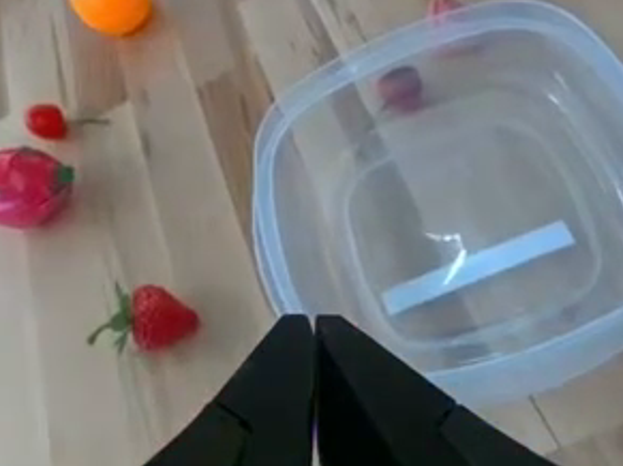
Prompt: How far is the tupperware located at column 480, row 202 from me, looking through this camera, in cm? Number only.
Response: 32.8

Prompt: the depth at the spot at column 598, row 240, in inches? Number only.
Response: 11.9

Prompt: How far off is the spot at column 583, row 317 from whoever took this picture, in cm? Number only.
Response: 29.2

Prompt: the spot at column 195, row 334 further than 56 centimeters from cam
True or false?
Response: false

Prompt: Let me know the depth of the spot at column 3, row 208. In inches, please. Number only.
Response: 15.3

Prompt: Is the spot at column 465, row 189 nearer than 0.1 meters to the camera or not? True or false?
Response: false

